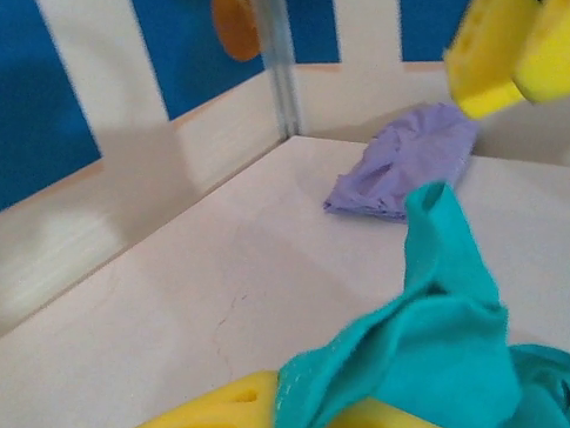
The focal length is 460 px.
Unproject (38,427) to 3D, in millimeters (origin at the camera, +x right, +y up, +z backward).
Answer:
(-224, -194, -407)

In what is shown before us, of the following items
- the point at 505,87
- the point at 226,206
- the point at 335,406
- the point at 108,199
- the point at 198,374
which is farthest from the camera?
the point at 226,206

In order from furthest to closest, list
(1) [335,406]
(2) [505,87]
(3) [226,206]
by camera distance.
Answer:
(3) [226,206], (2) [505,87], (1) [335,406]

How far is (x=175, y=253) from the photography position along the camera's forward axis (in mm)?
617

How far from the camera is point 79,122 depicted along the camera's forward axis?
581mm

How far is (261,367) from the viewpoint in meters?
0.424

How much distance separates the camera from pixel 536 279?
45.7 cm

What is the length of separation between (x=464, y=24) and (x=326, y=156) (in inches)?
23.21

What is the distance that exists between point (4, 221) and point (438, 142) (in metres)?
0.563

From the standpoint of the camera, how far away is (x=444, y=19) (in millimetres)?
679

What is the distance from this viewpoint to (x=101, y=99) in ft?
1.974

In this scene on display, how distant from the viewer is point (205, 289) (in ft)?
1.765

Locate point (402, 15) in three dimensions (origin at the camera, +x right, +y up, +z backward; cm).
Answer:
(17.9, 30.2, -71.1)

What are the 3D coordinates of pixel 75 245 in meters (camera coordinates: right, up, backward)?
(-0.277, -0.041, -0.603)

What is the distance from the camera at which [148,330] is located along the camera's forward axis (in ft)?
1.623

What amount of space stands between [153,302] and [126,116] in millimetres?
266

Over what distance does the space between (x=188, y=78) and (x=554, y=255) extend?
0.549m

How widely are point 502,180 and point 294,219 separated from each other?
0.285 metres

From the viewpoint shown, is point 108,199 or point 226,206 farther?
point 226,206

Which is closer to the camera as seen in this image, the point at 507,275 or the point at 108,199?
the point at 507,275

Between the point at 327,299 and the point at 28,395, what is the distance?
31.3cm

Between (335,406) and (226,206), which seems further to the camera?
(226,206)

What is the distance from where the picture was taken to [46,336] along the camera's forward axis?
0.514 metres
